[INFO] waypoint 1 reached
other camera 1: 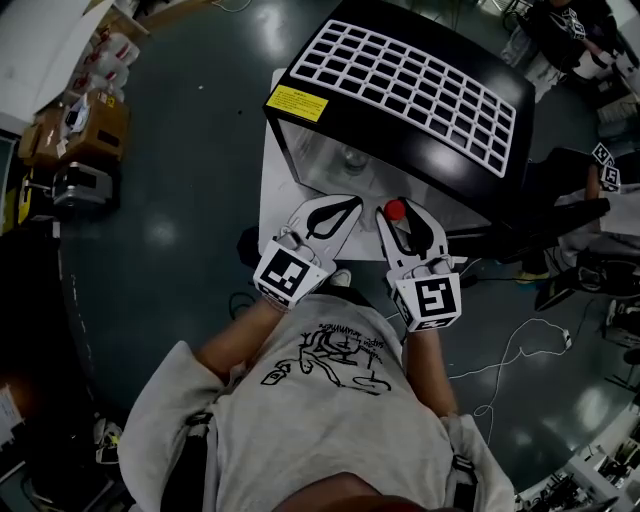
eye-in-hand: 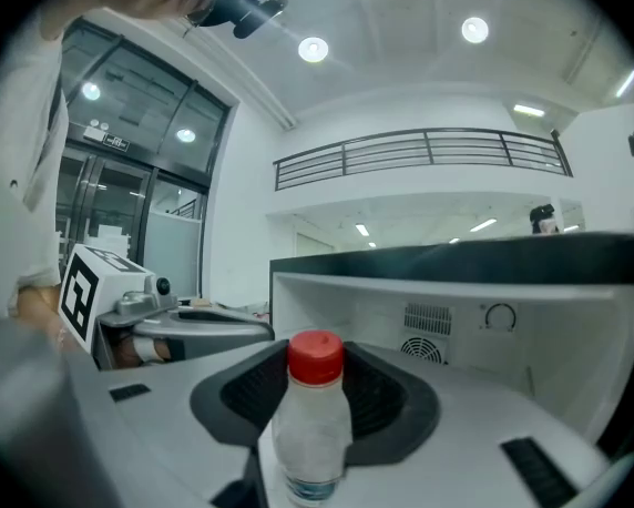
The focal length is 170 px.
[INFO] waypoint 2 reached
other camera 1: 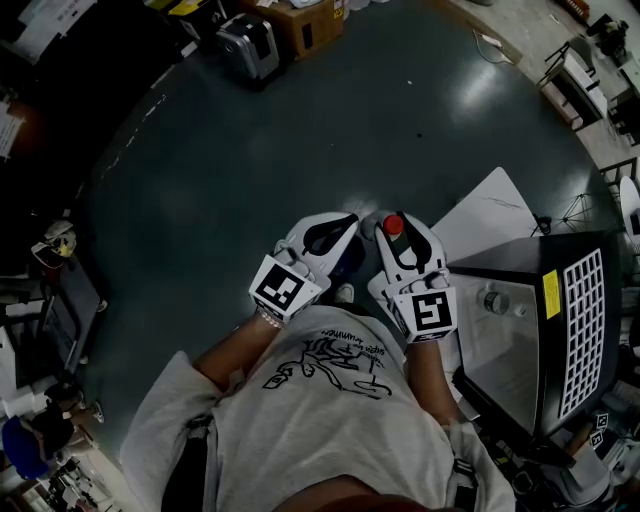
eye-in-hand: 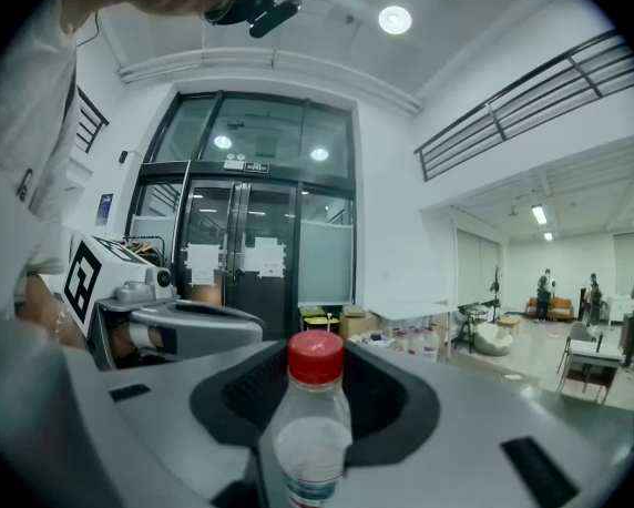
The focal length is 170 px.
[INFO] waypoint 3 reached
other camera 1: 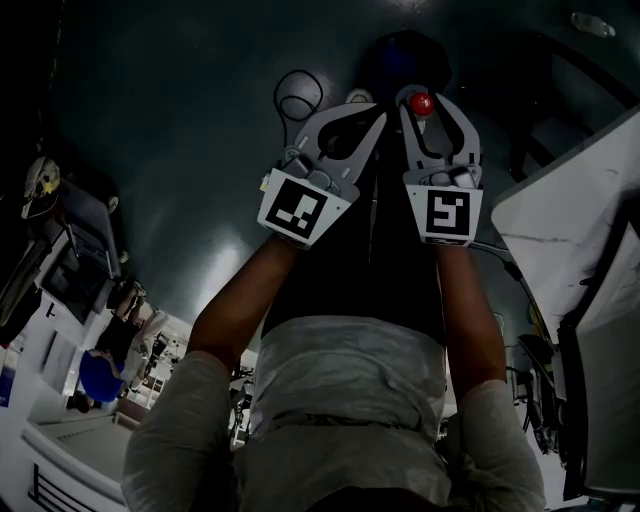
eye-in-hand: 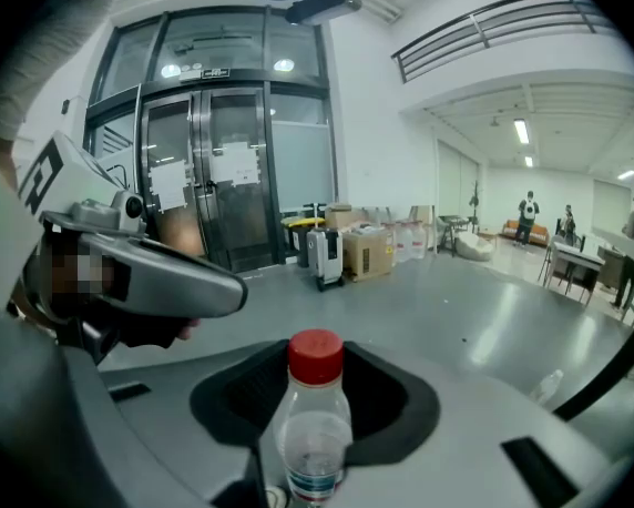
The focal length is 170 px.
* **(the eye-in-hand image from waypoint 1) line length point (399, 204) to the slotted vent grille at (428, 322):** 3.42 m.
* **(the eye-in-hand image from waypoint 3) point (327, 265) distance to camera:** 1.47 m.
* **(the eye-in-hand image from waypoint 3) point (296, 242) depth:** 2.21 m.
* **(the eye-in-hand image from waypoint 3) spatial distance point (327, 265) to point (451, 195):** 4.44 m.
